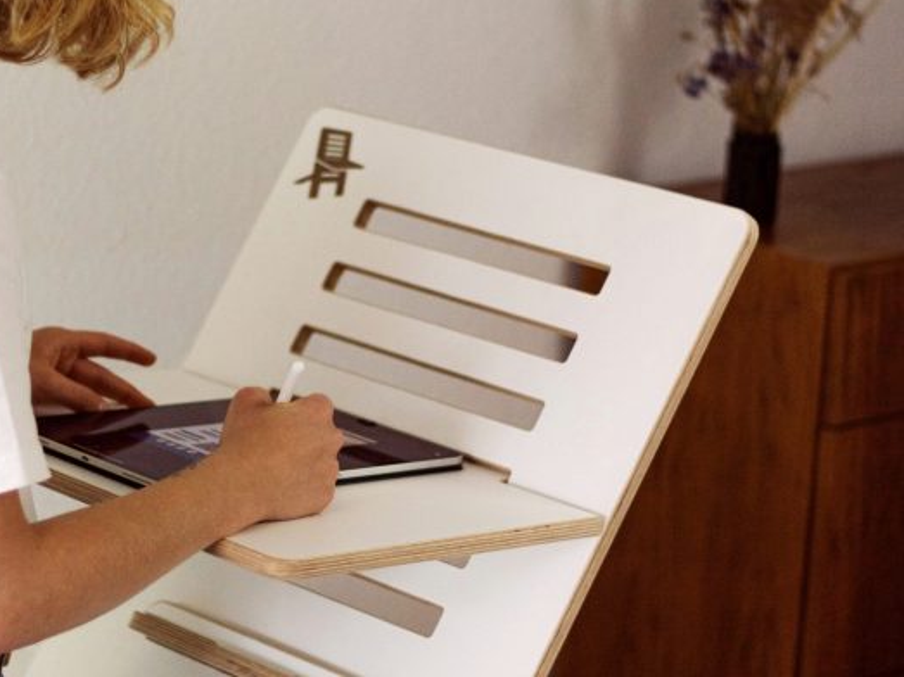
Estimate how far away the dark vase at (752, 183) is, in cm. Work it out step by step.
Edges: (773, 131), (764, 238)
Real span ≈ 16.0 cm
Span in the image = √((773 - 764)² + (238 - 131)²) = 107 px
Focal length ≈ 1890 px
Depth = focal length × real span / span in the image = 1890 × 16.0 / 107 = 282.6 cm
